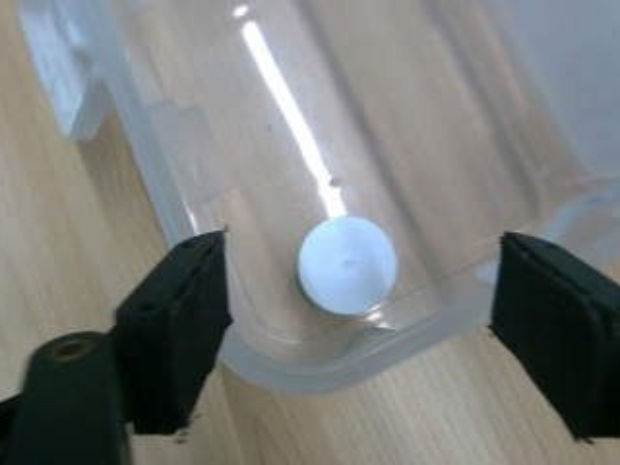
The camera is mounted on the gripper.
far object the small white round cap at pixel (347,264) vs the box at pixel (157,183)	the small white round cap
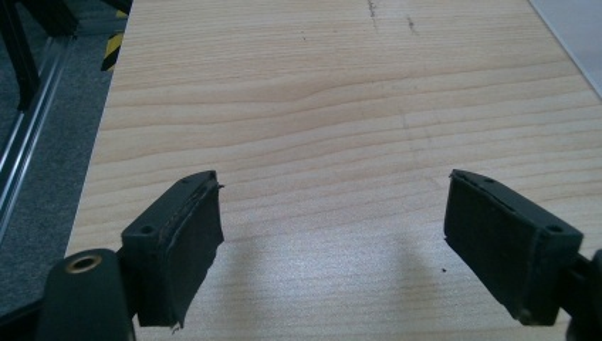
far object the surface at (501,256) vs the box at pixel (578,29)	the box at pixel (578,29)
